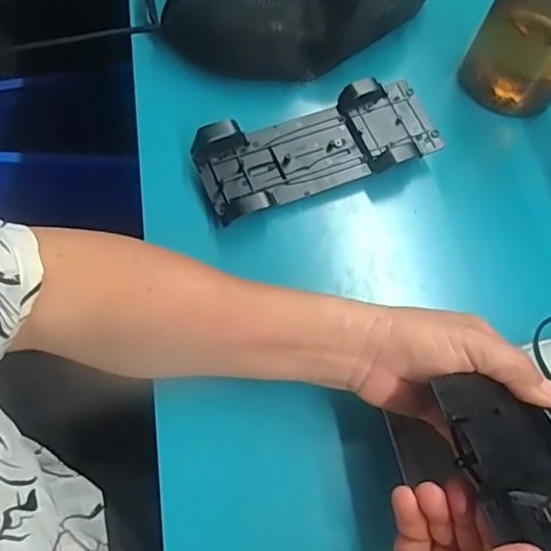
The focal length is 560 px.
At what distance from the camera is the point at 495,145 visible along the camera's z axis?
1.823ft

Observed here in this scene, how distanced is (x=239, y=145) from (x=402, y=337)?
8.16 inches

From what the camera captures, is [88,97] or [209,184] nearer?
[209,184]

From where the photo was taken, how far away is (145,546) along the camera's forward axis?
1.624 ft

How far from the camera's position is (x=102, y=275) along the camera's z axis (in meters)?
0.338

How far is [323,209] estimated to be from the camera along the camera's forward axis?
0.459 m

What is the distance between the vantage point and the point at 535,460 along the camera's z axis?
0.305m

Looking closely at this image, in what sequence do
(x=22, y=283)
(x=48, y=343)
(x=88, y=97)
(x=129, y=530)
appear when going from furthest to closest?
(x=88, y=97), (x=129, y=530), (x=48, y=343), (x=22, y=283)

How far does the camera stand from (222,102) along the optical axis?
48.2 cm

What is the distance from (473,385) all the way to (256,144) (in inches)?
9.67

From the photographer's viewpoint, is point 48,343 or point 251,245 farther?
point 251,245

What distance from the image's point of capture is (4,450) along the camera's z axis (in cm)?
31.5

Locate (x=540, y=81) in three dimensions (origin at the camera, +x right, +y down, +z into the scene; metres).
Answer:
(0.232, -0.170, 0.491)

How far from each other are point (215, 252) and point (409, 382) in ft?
0.580

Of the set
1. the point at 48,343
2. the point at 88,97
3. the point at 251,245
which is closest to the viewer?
the point at 48,343

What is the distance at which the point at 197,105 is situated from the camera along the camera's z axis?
1.554ft

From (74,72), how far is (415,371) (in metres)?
0.892

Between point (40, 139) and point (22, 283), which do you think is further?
point (40, 139)

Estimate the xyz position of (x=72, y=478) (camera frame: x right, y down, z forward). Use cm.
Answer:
(-15.3, 15.2, 42.2)

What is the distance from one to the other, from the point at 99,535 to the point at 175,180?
272mm

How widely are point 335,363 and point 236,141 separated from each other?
19.9 centimetres

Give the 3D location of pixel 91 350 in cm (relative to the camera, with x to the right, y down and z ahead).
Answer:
(-11.6, 4.7, 35.3)

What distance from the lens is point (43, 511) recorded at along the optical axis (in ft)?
0.993
